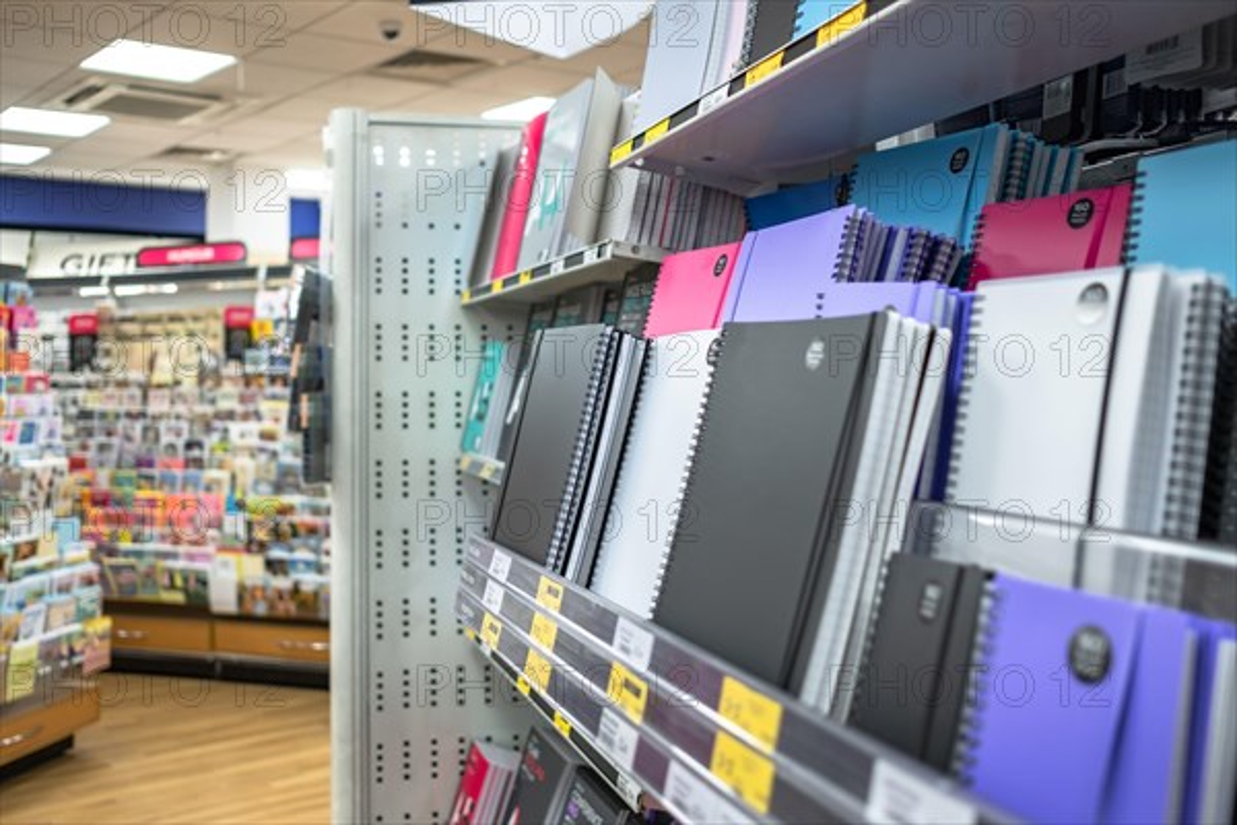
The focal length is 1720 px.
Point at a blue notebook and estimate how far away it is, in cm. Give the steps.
Pixel: (934, 180)
Opposite edges: (852, 201), (1005, 163)
Span in the image = sqrt((1005 - 852)**2 + (201 - 163)**2) = 158 px
True span ~ 15.3 cm
Distance = focal length * true span / span in the image = 1720 * 15.3 / 158 = 166.6 cm
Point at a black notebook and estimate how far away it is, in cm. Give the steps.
Pixel: (765, 487)
Opposite edges: (724, 656), (811, 322)
Span in the image = sqrt((811 - 724)**2 + (656 - 322)**2) = 345 px
True span ~ 28.5 cm
Distance = focal length * true span / span in the image = 1720 * 28.5 / 345 = 142.1 cm
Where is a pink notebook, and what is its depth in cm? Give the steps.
Pixel: (518, 199)
Opposite edges: (497, 279), (539, 116)
Span in the image = sqrt((539 - 497)**2 + (279 - 116)**2) = 168 px
True span ~ 23.8 cm
Distance = focal length * true span / span in the image = 1720 * 23.8 / 168 = 243.7 cm
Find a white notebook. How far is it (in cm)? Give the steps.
Pixel: (652, 471)
Opposite edges: (621, 605), (687, 333)
Span in the image = sqrt((687 - 621)**2 + (605 - 333)**2) = 280 px
True span ~ 28.1 cm
Distance = focal length * true span / span in the image = 1720 * 28.1 / 280 = 172.6 cm
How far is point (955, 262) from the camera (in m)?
1.599
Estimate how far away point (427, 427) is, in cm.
257.1
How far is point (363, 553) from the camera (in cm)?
254.0
